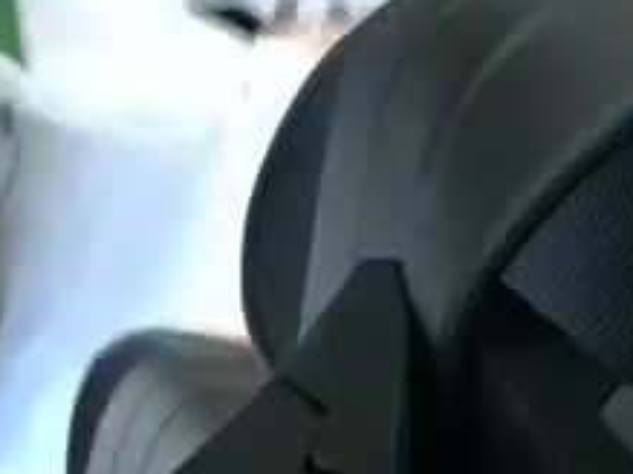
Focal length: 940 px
**Question:** For this photo, is point (x=411, y=333) or point (x=4, y=411) closer to the camera?
[A] point (x=411, y=333)
[B] point (x=4, y=411)
**Answer:** A

**Question:** How far does the camera sit from point (x=495, y=322)?
[A] 0.09m
[B] 0.06m
**Answer:** A

**Question:** Depth estimate for point (x=15, y=449), please.
[A] 5.05m
[B] 18.36m
[C] 2.65m
[D] 9.63m
**Answer:** C

**Question:** How far away does point (x=67, y=307) sit from the point where this was shot?
[A] 1.37m
[B] 2.61m
[C] 0.72m
[D] 0.38m
**Answer:** B

